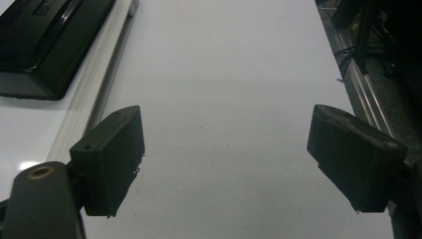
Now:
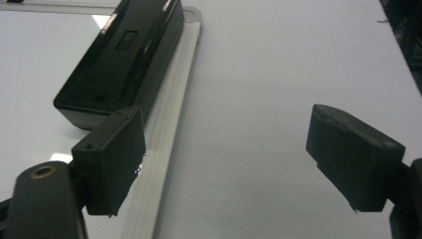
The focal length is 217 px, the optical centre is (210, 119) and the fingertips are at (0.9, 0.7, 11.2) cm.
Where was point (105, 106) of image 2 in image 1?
[14, 63]
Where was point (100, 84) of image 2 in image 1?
[10, 44]
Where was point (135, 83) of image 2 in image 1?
[49, 43]
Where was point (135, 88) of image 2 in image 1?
[49, 47]
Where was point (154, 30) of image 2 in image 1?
out of view
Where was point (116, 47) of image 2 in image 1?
[33, 12]
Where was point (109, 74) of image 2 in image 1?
[23, 36]
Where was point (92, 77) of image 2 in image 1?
[2, 39]
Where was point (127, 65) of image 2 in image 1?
[43, 27]
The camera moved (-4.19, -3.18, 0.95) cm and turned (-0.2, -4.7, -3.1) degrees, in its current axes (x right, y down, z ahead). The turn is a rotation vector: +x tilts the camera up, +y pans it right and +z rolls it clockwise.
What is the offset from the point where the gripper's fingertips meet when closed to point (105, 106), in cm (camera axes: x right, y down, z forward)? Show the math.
Match in image 1: (14, 63)
Lens distortion: small
Without the rotation = (14, 63) rotated by (0.2, 4.7, 3.1) degrees = (47, 57)
Shift in x = 47 - 105 = -58 px
Pixels from centre = 47 - 210 = -163 px
Depth = (focal length * move right - pixels from centre * move ahead) / shift = (217 * (-4.19) - (-163) * 0.95) / (-58) = (-909.23 - (-154.85)) / (-58) = -754.38 / (-58) = 13.0 cm
Right of the camera = (x - centre x) * depth / focal length = (105 - 210) * 13.0 / 217 = -6.3 cm
Down from the camera = (y - centre y) * depth / focal length = (106 - 119) * 13.0 / 217 = -0.8 cm
From the fingertips = (right, down, depth) - fingertips = (-6.3, -0.8, 13.0) - (0.9, 0.7, 11.2) = (-7.2, -1.5, 1.8) cm
Between the fingers? no
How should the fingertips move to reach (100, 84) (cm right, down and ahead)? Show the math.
Match in image 1: (10, 44)
Lens distortion: small
Without the rotation = (10, 44) rotated by (0.2, 4.7, 3.1) degrees = (44, 39)
Shift in x = 44 - 100 = -56 px
Pixels from centre = 44 - 210 = -166 px
Depth = (focal length * move right - pixels from centre * move ahead) / shift = (217 * (-4.19) - (-166) * 0.95) / (-56) = (-909.23 - (-157.7)) / (-56) = -751.53 / (-56) = 13.4 cm
Right of the camera = (x - centre x) * depth / focal length = (100 - 210) * 13.4 / 217 = -6.8 cm
Down from the camera = (y - centre y) * depth / focal length = (84 - 119) * 13.4 / 217 = -2.2 cm
From the fingertips = (right, down, depth) - fingertips = (-6.8, -2.2, 13.4) - (0.9, 0.7, 11.2) = (-7.7, -2.9, 2.2) cm
Between the fingers? no
